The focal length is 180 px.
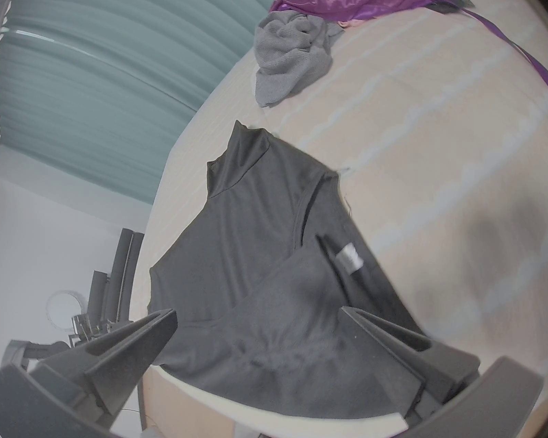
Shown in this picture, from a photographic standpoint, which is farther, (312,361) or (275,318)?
(275,318)

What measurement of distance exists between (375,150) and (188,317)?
36.1cm

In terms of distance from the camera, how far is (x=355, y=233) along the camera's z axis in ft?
0.47

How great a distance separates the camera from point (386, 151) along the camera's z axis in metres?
0.14

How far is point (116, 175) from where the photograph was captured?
1744 mm

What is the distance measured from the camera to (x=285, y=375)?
0.12m

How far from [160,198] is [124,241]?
160.5 cm

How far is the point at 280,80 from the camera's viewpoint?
262 mm

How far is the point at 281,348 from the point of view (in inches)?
5.28

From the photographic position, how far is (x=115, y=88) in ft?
3.13

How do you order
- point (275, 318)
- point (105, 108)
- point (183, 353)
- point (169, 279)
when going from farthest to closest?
point (105, 108)
point (169, 279)
point (183, 353)
point (275, 318)

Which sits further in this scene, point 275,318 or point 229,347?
point 229,347

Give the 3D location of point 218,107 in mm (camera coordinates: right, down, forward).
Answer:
(-217, -464, 639)

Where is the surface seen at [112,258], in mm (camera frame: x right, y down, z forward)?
(-1988, 485, 1632)

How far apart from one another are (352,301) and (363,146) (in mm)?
142

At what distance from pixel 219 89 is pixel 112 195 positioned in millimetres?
2140

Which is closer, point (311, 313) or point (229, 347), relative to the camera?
point (311, 313)

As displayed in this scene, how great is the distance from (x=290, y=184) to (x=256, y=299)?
0.427 feet

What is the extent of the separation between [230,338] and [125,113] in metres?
2.03

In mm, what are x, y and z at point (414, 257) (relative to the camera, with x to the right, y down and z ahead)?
(102, 26, 109)

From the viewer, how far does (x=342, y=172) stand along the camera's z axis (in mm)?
171

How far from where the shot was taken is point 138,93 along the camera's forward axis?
1.08 metres

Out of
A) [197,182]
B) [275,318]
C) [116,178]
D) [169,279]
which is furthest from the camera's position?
[116,178]
